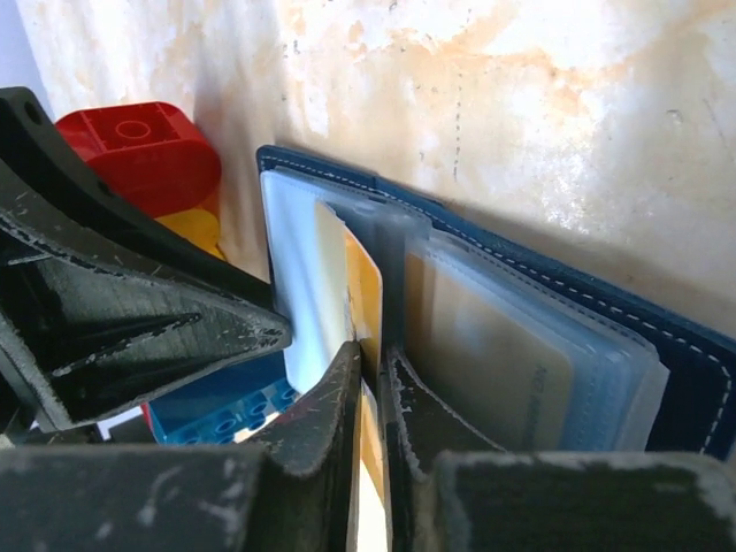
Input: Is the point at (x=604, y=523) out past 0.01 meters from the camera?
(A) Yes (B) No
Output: (A) Yes
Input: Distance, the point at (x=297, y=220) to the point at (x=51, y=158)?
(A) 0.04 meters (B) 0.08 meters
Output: (B) 0.08 meters
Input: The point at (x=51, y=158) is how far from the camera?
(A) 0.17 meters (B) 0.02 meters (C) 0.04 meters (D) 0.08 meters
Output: (A) 0.17 meters
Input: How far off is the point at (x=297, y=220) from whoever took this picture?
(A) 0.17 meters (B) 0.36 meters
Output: (A) 0.17 meters
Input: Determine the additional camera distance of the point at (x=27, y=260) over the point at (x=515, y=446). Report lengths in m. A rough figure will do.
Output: 0.04 meters
